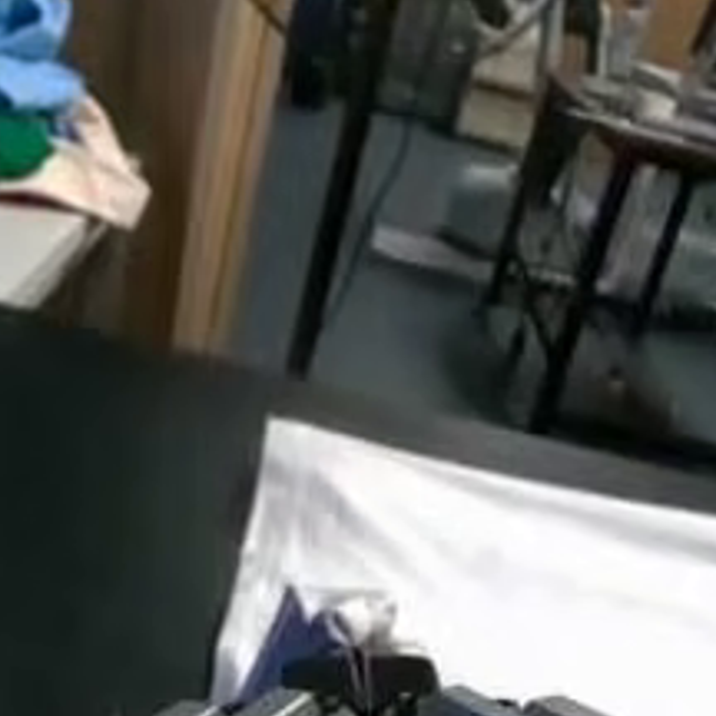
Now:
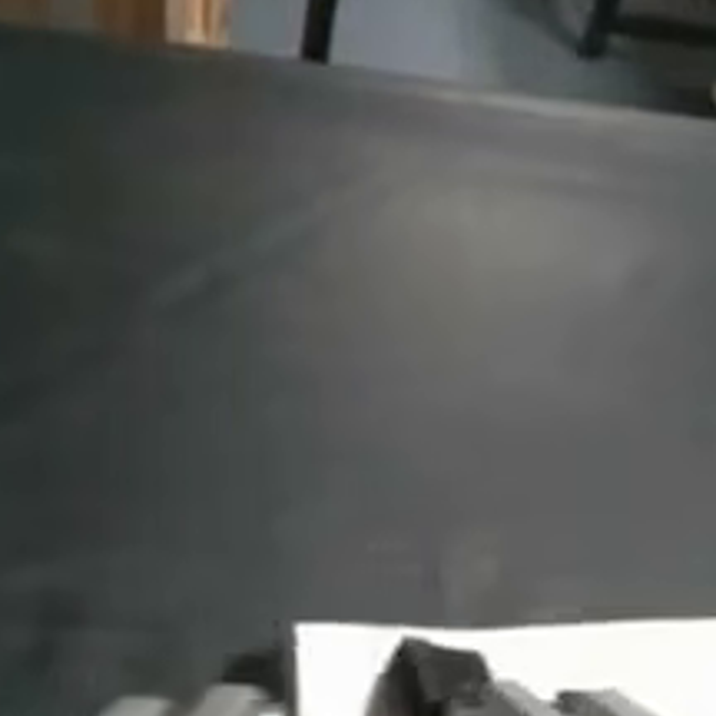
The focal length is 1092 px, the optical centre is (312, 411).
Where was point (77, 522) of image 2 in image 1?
[84, 579]
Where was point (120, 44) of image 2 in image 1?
[140, 345]
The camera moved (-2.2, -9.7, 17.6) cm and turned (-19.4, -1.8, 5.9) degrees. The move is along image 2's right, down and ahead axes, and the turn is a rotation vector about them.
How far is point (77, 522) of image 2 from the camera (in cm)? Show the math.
Match in image 1: (84, 579)
Lens distortion: small
Without the rotation = (84, 579) rotated by (19.4, 1.8, -5.9) degrees = (119, 227)
Parallax in y = 227 - 522 = -295 px
Pixels from centre = 227 - 411 = -184 px
Depth = (focal length * move down - pixels from centre * move ahead) / parallax = (1092 * (-9.7) - (-184) * 17.6) / (-295) = (-10592.4 - (-3238.4)) / (-295) = -7354 / (-295) = 24.9 cm
